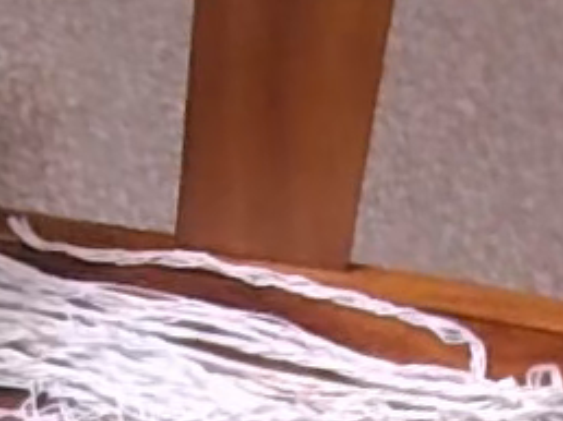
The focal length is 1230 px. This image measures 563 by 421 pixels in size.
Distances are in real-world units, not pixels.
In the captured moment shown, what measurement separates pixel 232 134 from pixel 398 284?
14.5 cm

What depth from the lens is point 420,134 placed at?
5.239 ft

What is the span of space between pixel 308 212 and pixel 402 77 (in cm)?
92.2

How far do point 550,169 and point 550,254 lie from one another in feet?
0.481

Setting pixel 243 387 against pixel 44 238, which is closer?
pixel 243 387

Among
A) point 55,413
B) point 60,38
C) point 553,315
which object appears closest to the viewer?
point 55,413

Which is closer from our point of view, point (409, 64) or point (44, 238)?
point (44, 238)

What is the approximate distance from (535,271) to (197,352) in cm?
77.4

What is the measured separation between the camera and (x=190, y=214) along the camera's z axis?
790mm

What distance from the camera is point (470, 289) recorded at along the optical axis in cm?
78.8

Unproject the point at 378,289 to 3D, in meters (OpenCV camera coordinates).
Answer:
(0.062, 0.050, 0.788)

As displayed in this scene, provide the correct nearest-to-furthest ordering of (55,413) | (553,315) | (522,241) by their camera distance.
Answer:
(55,413), (553,315), (522,241)

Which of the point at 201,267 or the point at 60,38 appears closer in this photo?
the point at 201,267

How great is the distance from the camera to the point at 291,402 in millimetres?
718

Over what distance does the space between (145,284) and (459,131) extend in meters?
0.893

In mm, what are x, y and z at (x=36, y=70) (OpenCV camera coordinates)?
(-322, -183, 1610)

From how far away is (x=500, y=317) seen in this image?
0.775m

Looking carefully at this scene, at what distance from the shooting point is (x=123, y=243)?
31.38 inches

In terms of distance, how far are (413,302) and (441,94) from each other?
2.942ft

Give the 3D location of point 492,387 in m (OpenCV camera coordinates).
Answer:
(0.125, 0.105, 0.733)

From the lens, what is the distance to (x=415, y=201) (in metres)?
1.496

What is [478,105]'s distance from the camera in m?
1.628

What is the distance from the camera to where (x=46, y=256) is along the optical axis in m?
0.779
